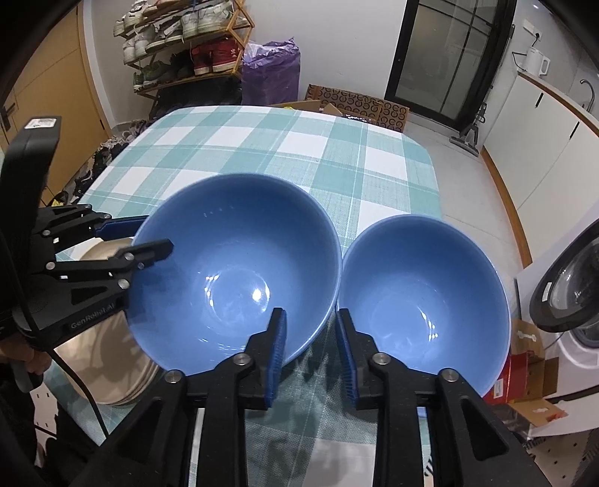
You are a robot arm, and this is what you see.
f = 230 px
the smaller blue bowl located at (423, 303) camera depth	0.230 metres
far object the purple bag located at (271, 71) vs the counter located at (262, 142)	the purple bag
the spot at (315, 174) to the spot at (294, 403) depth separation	0.152 metres
